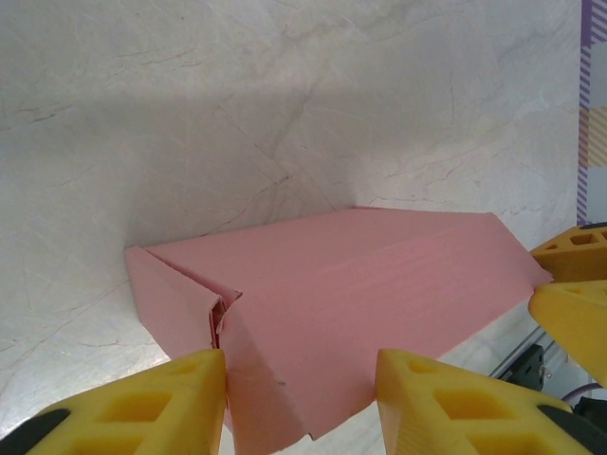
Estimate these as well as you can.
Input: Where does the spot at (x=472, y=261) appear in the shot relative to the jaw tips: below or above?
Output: Above
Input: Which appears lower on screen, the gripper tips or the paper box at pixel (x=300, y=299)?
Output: The gripper tips
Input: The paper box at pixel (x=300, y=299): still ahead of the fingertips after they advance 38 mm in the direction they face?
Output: No
